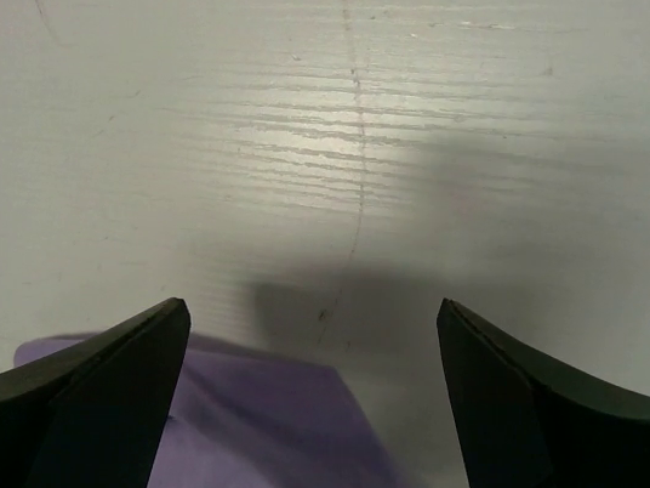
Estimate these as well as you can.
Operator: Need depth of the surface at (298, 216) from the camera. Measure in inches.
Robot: ~6.9 in
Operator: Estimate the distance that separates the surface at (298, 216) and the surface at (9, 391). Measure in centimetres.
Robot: ~11.3 cm
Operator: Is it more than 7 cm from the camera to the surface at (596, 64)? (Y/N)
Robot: Y
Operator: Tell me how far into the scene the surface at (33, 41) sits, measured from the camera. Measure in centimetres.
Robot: ~18.7 cm
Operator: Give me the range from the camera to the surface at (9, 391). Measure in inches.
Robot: ~3.0 in
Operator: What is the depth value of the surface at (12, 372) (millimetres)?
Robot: ~89 mm
